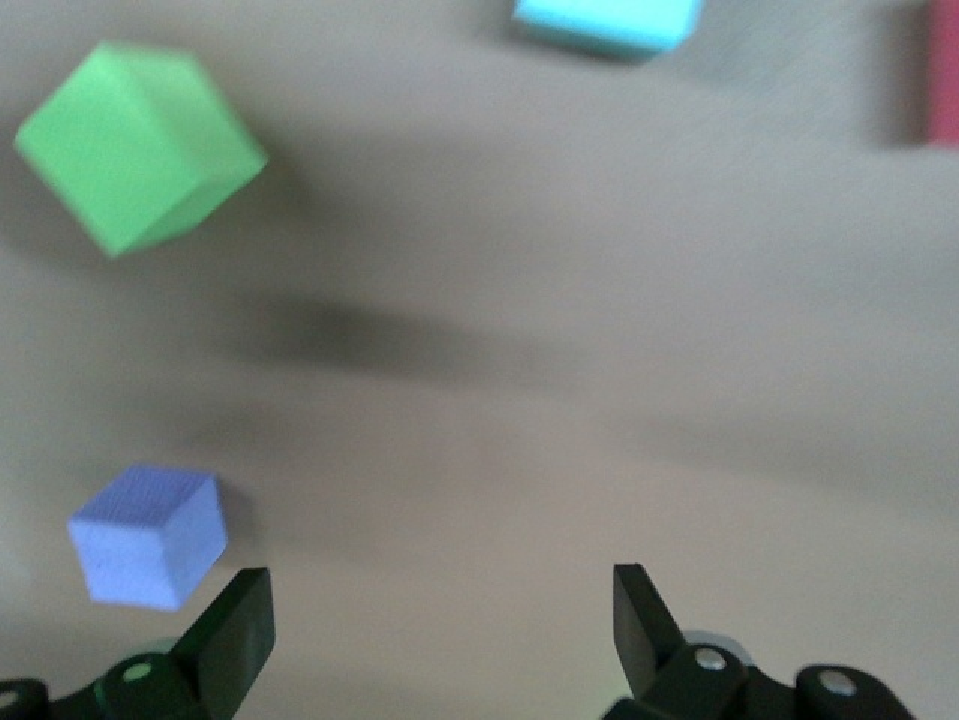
is the light blue block at <147, 539> thinner than 21 cm across
Answer: Yes.
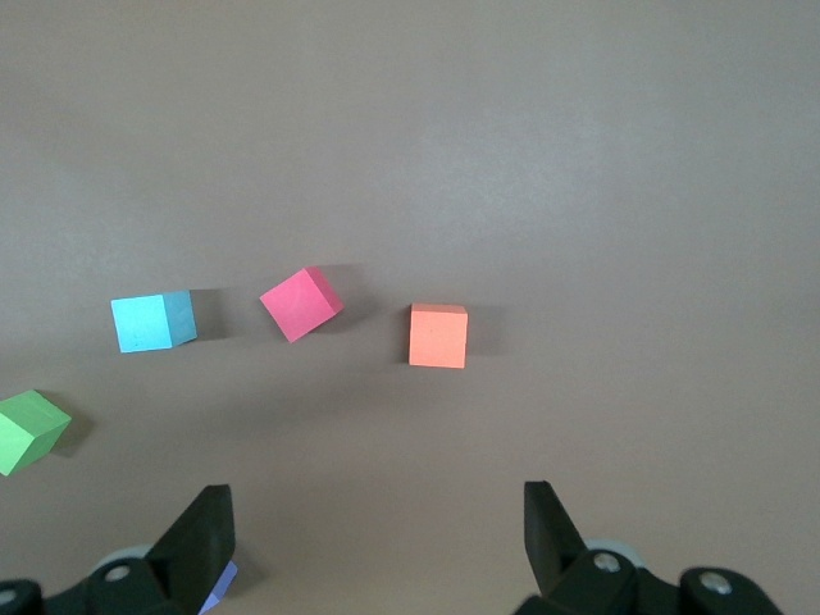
is the orange block at <437, 326> thinner than 13 cm across
Answer: Yes.
